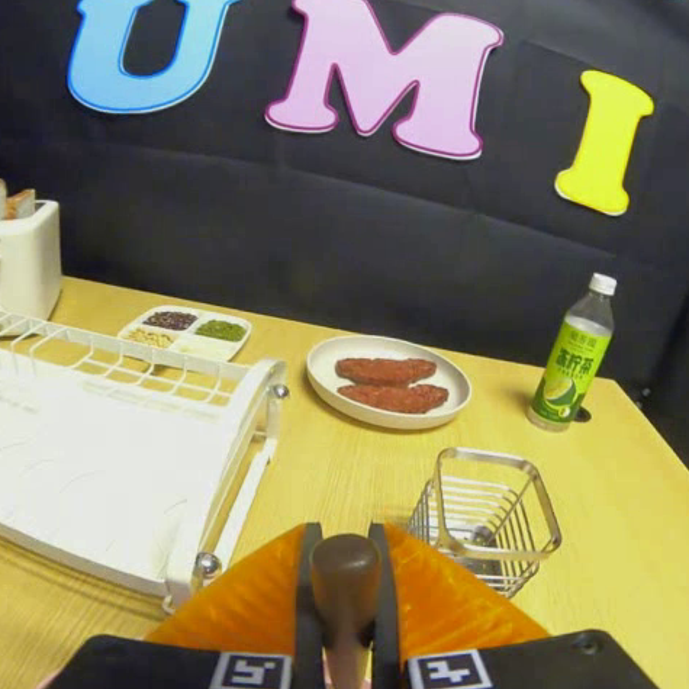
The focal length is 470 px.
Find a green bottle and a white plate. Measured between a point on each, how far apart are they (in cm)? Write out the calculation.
Green bottle: pixel (586, 331), depth ≈ 48.0 cm
White plate: pixel (354, 345), depth ≈ 62.0 cm
Offset in the image plane ≈ 25.6 cm
Depth offset = 62.0 − 48.0 = 14.0 cm
Straight-line distance = √(offset in the image plane² + depth offset²) = √(25.6² + 14.0²) = 29.2 cm
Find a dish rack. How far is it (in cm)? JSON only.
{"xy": [77, 432], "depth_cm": 36.0}
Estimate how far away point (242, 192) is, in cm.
68.3
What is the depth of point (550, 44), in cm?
58.9
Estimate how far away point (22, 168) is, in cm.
64.2
